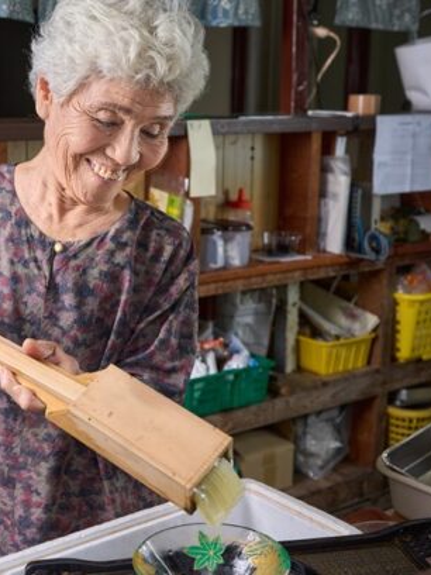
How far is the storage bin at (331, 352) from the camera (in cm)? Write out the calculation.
Edge pixels: (297, 354), (370, 353)
Physical size ≈ 26.9 cm
Apparent size = √((370 - 297)² + (354 - 353)²) = 73 px
Focal length ≈ 890 px
Depth = focal length × physical size / apparent size = 890 × 26.9 / 73 = 328.0 cm
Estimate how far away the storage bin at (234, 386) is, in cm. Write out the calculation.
Edge pixels: (183, 404), (271, 371)
Physical size ≈ 31.1 cm
Apparent size = √((271 - 183)² + (404 - 371)²) = 94 px
Depth = focal length × physical size / apparent size = 890 × 31.1 / 94 = 294.5 cm
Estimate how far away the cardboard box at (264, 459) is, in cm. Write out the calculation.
Edge pixels: (235, 456), (294, 456)
Physical size ≈ 20.9 cm
Apparent size = 294 - 235 = 59 px
Depth = focal length × physical size / apparent size = 890 × 20.9 / 59 = 315.3 cm
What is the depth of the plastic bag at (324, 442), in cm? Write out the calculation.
Edge pixels: (320, 411), (320, 478)
Physical size ≈ 24.8 cm
Apparent size = 478 - 411 = 67 px
Depth = focal length × physical size / apparent size = 890 × 24.8 / 67 = 329.4 cm
